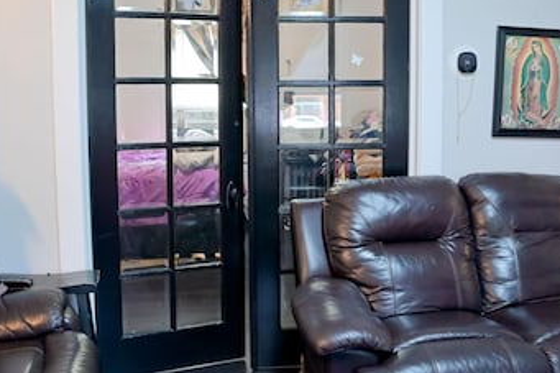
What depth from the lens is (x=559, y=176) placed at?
2924 mm

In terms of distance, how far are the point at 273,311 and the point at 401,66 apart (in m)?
1.45

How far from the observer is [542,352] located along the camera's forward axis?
2098 mm

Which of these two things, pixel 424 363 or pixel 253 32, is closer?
pixel 424 363

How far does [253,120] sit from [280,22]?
51 centimetres

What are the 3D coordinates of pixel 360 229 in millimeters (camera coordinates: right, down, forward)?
(354, 184, 2498)

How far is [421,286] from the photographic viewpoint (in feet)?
8.10

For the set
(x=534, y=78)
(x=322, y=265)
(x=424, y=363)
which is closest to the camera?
(x=424, y=363)

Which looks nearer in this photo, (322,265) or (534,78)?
(322,265)

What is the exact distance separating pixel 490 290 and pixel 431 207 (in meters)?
0.45

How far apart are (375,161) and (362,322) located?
119 cm

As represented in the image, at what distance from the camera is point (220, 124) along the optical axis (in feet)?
9.60

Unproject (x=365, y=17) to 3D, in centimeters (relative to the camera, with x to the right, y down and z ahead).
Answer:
(44, -88, 289)

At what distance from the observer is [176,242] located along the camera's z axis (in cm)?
291

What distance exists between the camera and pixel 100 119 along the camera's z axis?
269 centimetres

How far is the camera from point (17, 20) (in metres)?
2.55

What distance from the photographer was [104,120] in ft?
8.86

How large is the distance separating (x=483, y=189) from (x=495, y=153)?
519 millimetres

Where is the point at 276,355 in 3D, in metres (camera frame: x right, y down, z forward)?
(-0.02, 0.88, 3.01)

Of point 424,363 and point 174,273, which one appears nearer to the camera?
point 424,363

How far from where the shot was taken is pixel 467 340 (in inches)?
82.8

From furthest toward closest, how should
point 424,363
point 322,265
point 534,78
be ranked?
point 534,78 > point 322,265 > point 424,363

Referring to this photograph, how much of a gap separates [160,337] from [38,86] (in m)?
1.37
